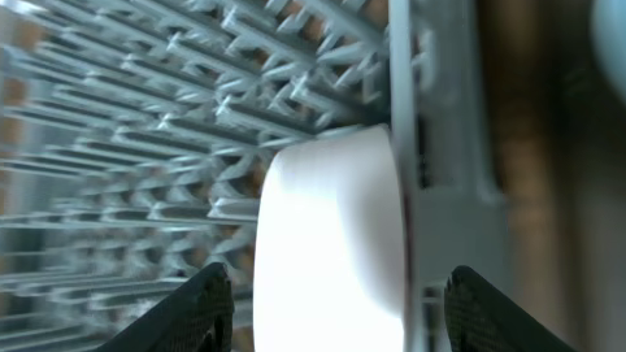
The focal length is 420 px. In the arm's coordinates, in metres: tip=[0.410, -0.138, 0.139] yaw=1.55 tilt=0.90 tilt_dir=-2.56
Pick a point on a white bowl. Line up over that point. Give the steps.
White bowl: pixel (330, 233)
Spot straight below the gripper: (400, 278)
Error right in the picture ≈ -0.021 m
Error up in the picture ≈ 0.013 m
Picture right, in the arm's axes = (cos(yaw), sin(yaw)) = (cos(1.55), sin(1.55)) = (0.021, 1.000)
Picture up, in the arm's axes = (-sin(yaw), cos(yaw)) = (-1.000, 0.021)
Move = error right * picture right + error up * picture up = -0.021 * (0.021, 1.000) + 0.013 * (-1.000, 0.021) = (-0.013, -0.021) m
Target = tip + move = (0.410, -0.138) + (-0.013, -0.021) = (0.397, -0.159) m
Length of the move = sqrt((-0.013)^2 + (-0.021)^2) = 0.025 m
Lined up before the move (within 0.02 m)? 0.025 >= 0.02, so no
